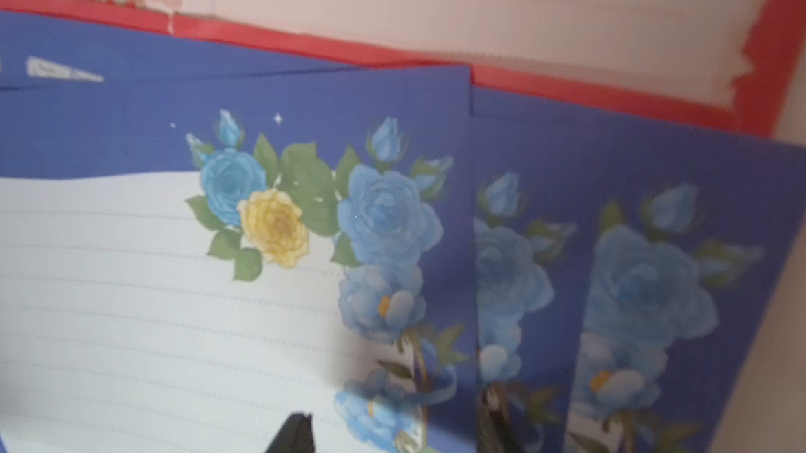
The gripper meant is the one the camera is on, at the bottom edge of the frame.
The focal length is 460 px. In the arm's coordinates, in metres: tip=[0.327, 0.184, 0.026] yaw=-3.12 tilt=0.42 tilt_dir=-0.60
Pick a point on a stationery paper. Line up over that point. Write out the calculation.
Stationery paper: at (160, 334)
Where the gripper would land: (418, 400)
Error right in the image ≈ -0.068 m
Error up in the image ≈ 0.005 m
Image right, in the arm's axes = (cos(yaw), sin(yaw)) = (cos(-3.12), sin(-3.12)) = (-1.000, -0.022)
Image up, in the arm's axes = (-sin(yaw), cos(yaw)) = (0.022, -1.000)
Move = error right × image right + error up × image up = -0.068 × (-1.000, -0.022) + 0.005 × (0.022, -1.000) = (0.068, -0.004) m
Goal = tip + move = (0.327, 0.184) + (0.068, -0.004) = (0.395, 0.180) m
Length of the move = √(0.068² + (-0.004)²) = 0.068 m
Lined up to begin with (within 0.02 m)? 0.068 ≥ 0.02, so no
